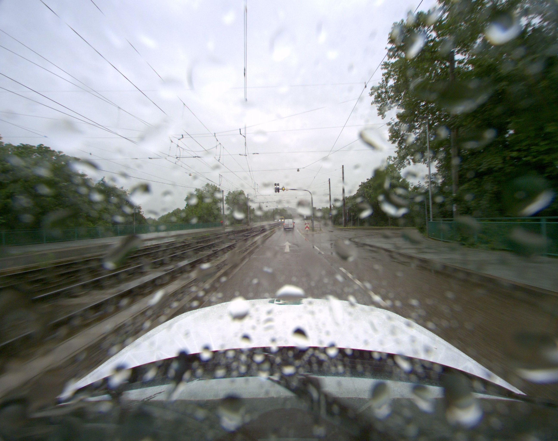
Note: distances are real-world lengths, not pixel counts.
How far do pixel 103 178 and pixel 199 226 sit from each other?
24.9 m

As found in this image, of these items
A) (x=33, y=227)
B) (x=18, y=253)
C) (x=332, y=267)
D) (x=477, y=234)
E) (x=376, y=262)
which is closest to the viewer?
(x=332, y=267)

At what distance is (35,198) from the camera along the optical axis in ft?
55.0

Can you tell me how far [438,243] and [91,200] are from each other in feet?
101

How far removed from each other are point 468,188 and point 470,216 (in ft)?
5.69

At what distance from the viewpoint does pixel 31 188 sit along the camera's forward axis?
53.6 feet

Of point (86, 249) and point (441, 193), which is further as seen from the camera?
point (441, 193)

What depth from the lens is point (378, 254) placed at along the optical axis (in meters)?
8.92

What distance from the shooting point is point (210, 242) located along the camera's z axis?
52.5ft

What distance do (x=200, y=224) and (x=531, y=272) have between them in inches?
1944

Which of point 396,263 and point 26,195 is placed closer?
point 396,263

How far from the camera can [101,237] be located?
23.9 metres

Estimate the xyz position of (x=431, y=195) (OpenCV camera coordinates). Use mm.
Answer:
(11488, -1781, 16135)

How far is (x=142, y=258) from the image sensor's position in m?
9.12

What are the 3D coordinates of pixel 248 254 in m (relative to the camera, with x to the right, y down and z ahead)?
(-1.52, 1.53, 9.19)

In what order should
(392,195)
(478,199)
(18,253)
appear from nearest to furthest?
1. (478,199)
2. (18,253)
3. (392,195)

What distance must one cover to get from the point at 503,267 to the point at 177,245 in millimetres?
16231

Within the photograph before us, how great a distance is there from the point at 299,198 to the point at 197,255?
1637 cm

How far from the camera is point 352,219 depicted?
45970 millimetres

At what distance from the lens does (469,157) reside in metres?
12.8

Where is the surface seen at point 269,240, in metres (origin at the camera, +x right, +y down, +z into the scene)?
(-1.06, 1.67, 16.46)

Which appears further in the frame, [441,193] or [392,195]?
[392,195]

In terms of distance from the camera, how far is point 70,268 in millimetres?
7613
